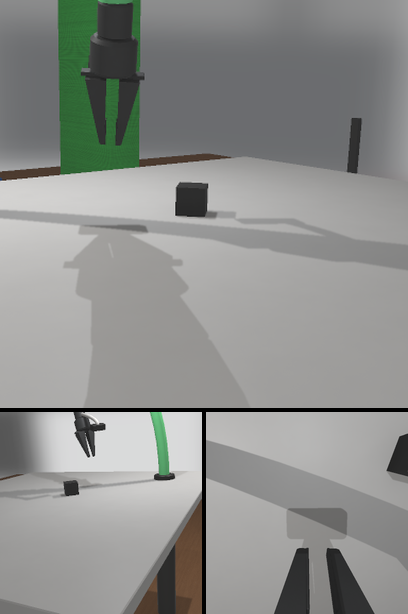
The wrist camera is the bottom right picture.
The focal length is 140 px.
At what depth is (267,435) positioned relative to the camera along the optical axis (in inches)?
8.00

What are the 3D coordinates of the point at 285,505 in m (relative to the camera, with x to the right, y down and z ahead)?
(-0.036, -0.013, 0.236)

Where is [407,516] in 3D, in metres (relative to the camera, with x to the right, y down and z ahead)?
(0.161, 0.005, 0.236)

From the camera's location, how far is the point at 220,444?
0.208 metres

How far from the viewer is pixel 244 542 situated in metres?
0.259

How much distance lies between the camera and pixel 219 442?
0.681ft

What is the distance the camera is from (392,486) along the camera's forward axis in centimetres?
22.2

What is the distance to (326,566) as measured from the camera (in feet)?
0.884

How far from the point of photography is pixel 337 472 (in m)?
0.217

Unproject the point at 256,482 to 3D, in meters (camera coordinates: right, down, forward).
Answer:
(-0.080, -0.049, 0.225)

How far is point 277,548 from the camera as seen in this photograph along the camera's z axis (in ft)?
0.857

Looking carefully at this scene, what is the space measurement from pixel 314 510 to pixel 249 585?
195mm

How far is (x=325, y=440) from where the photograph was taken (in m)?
0.203

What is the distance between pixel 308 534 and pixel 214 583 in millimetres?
209
